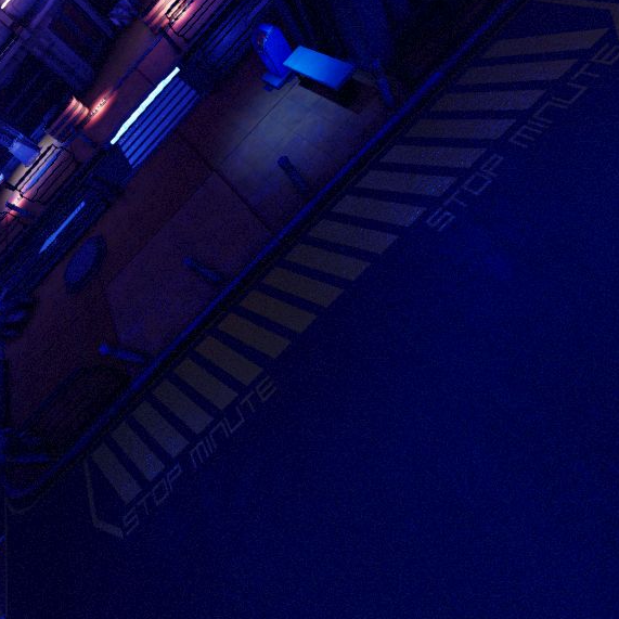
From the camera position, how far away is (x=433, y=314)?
569 centimetres

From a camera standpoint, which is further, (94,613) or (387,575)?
(94,613)

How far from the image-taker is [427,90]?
7.27 m

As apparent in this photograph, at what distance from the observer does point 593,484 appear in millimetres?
4076

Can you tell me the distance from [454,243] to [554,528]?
4.17m

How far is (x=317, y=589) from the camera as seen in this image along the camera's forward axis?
5.17m

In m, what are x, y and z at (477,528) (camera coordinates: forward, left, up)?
(4.48, -2.15, -2.79)

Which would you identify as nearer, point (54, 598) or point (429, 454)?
point (429, 454)

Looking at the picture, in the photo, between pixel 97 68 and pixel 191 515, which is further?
pixel 97 68

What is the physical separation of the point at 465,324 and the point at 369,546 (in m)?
3.53

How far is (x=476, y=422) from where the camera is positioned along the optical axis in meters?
4.87

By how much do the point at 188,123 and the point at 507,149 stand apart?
10476 mm

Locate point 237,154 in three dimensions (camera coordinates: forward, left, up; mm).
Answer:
(9814, 2029, 4439)

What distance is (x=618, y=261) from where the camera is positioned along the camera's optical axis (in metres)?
4.68

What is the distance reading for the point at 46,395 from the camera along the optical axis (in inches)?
401

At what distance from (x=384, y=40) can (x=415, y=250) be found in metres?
5.09

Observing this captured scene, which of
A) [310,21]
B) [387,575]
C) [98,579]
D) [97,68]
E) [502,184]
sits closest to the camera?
[387,575]

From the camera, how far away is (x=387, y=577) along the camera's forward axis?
4.79 metres

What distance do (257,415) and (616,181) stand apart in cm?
702

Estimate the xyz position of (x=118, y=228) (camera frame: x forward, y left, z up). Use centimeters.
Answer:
(1169, 637, 274)

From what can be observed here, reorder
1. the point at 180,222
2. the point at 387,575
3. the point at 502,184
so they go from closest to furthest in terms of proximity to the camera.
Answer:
the point at 387,575 → the point at 502,184 → the point at 180,222

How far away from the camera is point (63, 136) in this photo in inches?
695

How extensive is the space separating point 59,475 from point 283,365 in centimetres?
681
